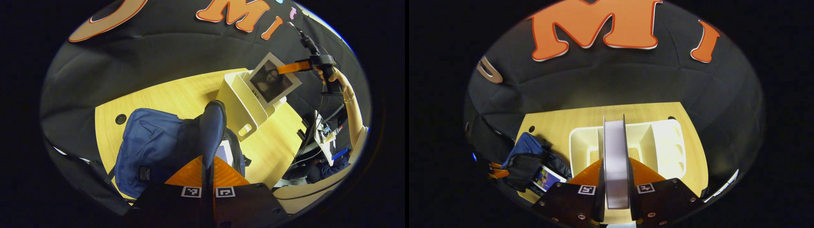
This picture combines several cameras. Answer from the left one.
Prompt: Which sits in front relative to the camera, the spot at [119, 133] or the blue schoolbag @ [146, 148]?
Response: blue schoolbag @ [146, 148]

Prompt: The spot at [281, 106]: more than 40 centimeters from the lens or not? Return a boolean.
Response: True

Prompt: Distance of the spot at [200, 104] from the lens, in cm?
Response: 53.5

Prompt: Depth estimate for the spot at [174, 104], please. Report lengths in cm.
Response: 50.4

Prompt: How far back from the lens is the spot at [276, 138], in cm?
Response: 47.5

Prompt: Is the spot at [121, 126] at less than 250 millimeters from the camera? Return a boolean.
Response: False

